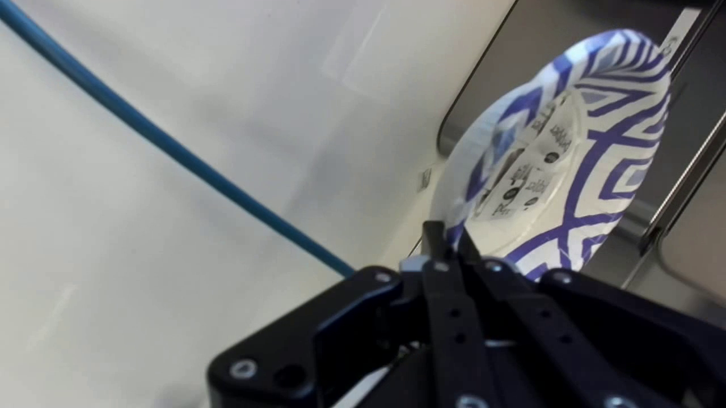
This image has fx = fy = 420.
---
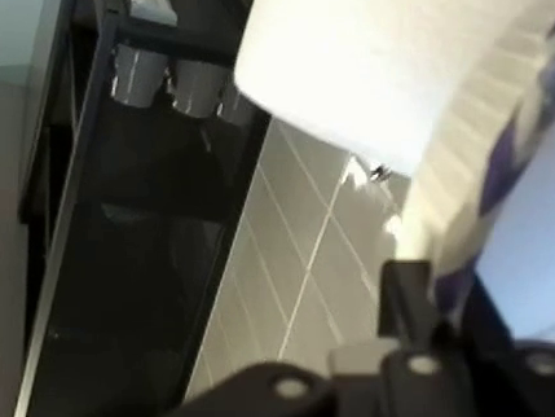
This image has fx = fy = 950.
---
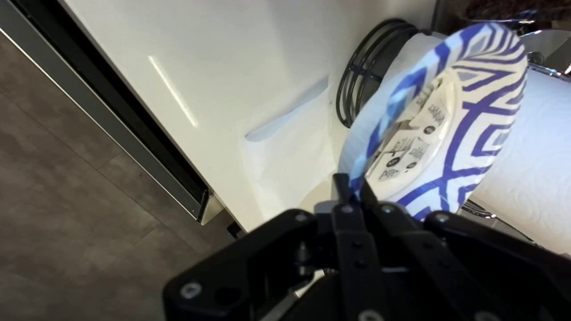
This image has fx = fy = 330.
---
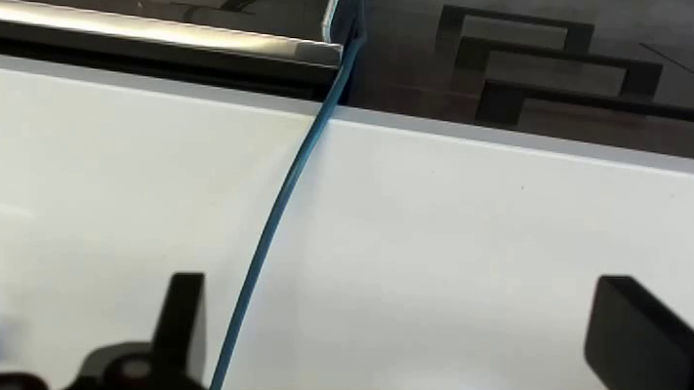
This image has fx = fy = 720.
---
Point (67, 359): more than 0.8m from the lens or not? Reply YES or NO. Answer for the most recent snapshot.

NO

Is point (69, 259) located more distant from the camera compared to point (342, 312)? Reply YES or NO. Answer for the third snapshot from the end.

YES

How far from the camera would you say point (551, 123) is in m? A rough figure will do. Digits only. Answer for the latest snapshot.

0.61

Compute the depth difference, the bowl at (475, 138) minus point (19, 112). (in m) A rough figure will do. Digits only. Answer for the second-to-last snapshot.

-0.73

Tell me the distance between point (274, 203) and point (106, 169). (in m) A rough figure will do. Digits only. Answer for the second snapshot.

0.34

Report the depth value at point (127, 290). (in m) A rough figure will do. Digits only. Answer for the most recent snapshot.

0.58

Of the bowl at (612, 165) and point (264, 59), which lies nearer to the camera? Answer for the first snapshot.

bowl at (612, 165)

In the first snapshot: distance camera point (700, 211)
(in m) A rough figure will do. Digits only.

0.39

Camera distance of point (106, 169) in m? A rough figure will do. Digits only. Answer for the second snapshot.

1.86

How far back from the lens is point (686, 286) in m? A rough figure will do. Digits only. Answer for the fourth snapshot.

0.55

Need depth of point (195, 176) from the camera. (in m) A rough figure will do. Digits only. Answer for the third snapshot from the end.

1.91

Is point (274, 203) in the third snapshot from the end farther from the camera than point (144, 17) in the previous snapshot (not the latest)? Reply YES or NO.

YES

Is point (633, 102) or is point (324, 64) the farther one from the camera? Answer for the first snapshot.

point (324, 64)

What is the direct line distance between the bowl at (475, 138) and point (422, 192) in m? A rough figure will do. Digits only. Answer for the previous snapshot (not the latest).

0.05

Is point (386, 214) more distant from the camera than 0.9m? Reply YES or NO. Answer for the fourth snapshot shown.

NO

